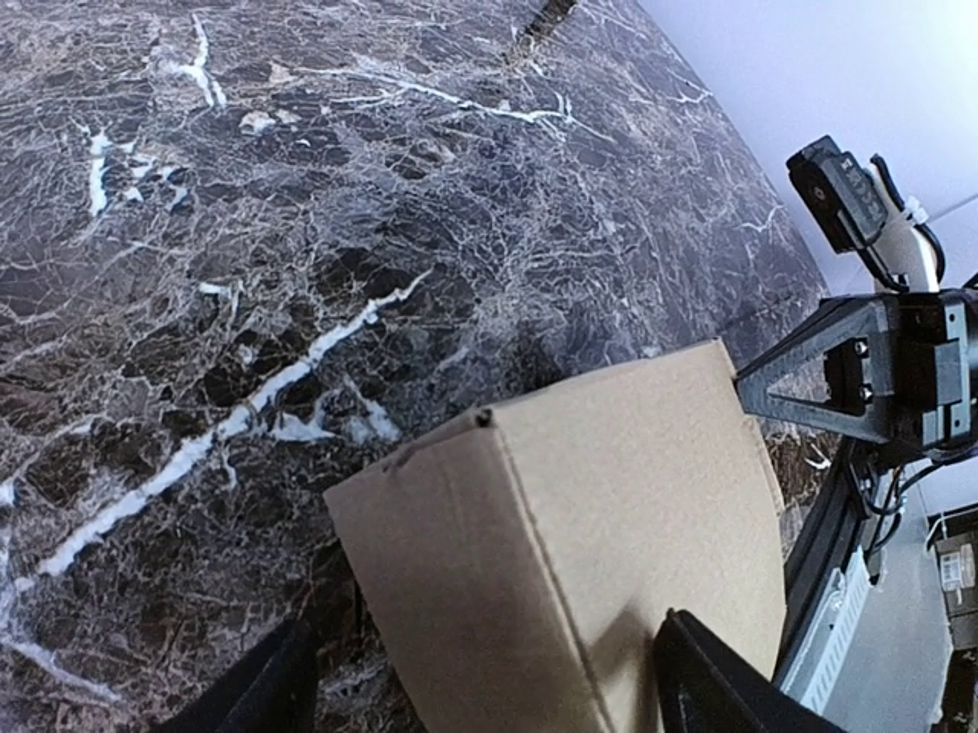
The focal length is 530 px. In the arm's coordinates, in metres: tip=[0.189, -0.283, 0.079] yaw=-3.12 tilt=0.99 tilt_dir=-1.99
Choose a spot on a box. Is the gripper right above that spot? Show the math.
Box: at (524, 545)
Spot straight below the gripper: (488, 646)
Gap right in the picture ≈ -0.007 m, ignoring height (the point only appears right of the landing spot because of the viewpoint)
Gap up in the picture ≈ 0.019 m
Picture right, in the arm's axes = (cos(yaw), sin(yaw)) = (cos(-3.12), sin(-3.12)) = (-1.000, -0.022)
Picture up, in the arm's axes = (-sin(yaw), cos(yaw)) = (0.022, -1.000)
Move = gap right × picture right + gap up × picture up = -0.007 × (-1.000, -0.022) + 0.019 × (0.022, -1.000) = (0.007, -0.019) m
Goal = tip + move = (0.189, -0.283) + (0.007, -0.019) = (0.196, -0.302) m
Distance to move = √(0.007² + (-0.019)²) = 0.02025 m
Lined up (within 0.02 m)? 0.02025 ≥ 0.02, so no
